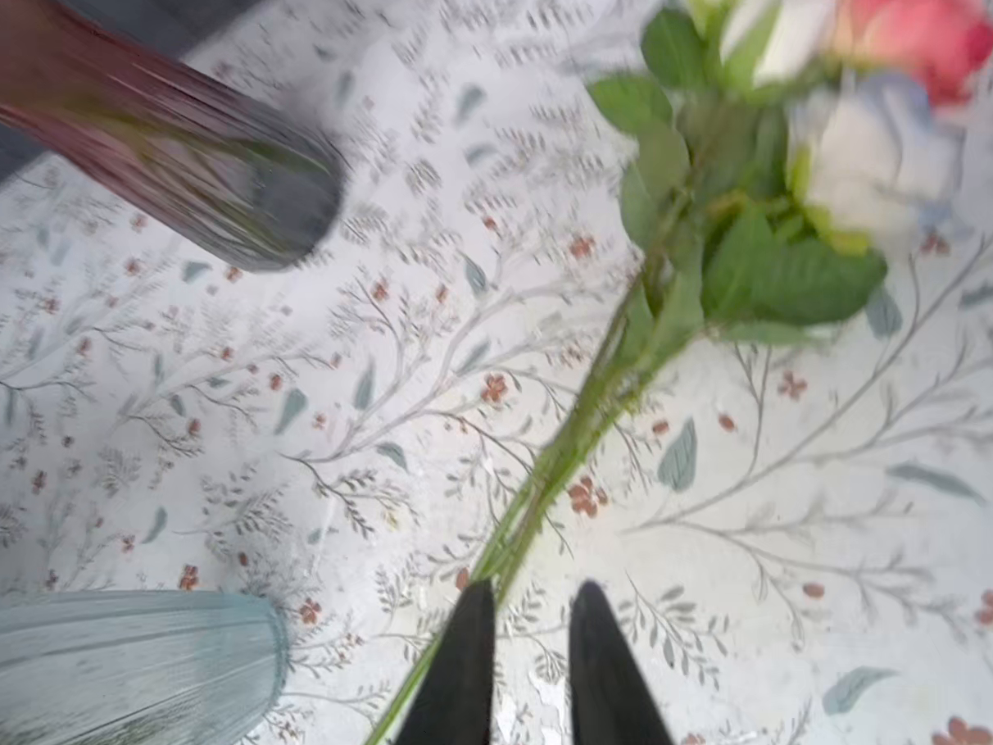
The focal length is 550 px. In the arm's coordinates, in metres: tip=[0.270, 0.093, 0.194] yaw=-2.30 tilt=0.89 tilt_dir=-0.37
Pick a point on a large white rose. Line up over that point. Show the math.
Large white rose: pixel (875, 159)
Spot straight below the gripper: (685, 549)
Error right in the image ≈ 0.093 m
Error up in the image ≈ 0.133 m
Image right, in the arm's axes = (cos(yaw), sin(yaw)) = (cos(-2.30), sin(-2.30)) = (-0.666, -0.746)
Image up, in the arm's axes = (-sin(yaw), cos(yaw)) = (0.746, -0.666)
Move = error right × image right + error up × image up = 0.093 × (-0.666, -0.746) + 0.133 × (0.746, -0.666) = (0.037, -0.158) m
Goal = tip + move = (0.270, 0.093) + (0.037, -0.158) = (0.307, -0.065) m
Distance to move = √(0.037² + (-0.158)²) = 0.162 m
Lined up already (within 0.02 m)? 0.162 ≥ 0.02, so no
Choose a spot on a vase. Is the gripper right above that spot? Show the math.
Vase: pixel (83, 695)
Spot straight below the gripper: (685, 549)
Error right in the image ≈ -0.222 m
Error up in the image ≈ -0.048 m
Image right, in the arm's axes = (cos(yaw), sin(yaw)) = (cos(-2.30), sin(-2.30)) = (-0.666, -0.746)
Image up, in the arm's axes = (-sin(yaw), cos(yaw)) = (0.746, -0.666)
Move = error right × image right + error up × image up = -0.222 × (-0.666, -0.746) + (-0.048) × (0.746, -0.666) = (0.112, 0.198) m
Goal = tip + move = (0.270, 0.093) + (0.112, 0.198) = (0.382, 0.291) m
Distance to move = √(0.112² + 0.198²) = 0.227 m
Lined up (within 0.02 m)? 0.227 ≥ 0.02, so no
